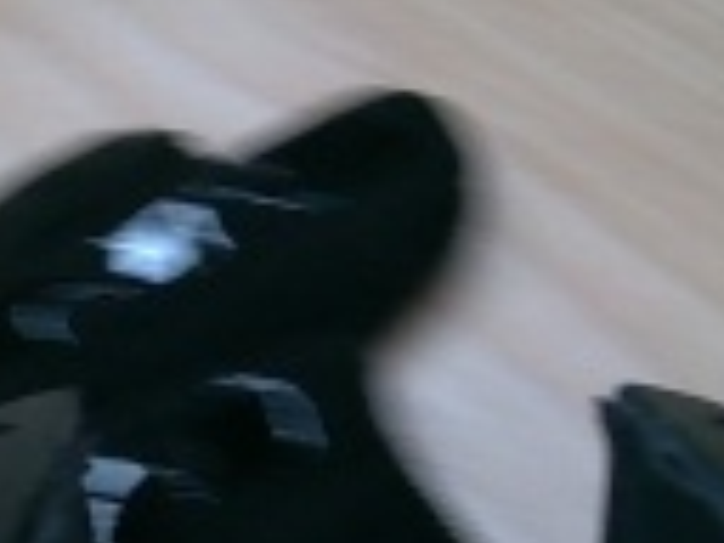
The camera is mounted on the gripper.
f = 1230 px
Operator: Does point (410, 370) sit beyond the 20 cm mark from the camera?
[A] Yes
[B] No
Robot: [B]
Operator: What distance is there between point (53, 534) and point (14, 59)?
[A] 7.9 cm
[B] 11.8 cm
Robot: [B]
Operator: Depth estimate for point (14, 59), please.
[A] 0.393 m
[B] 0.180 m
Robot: [B]
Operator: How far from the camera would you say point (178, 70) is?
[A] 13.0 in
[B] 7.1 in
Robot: [B]
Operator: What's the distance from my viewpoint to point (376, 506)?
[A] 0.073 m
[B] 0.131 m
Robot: [B]
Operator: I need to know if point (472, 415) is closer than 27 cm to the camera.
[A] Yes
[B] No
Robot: [A]
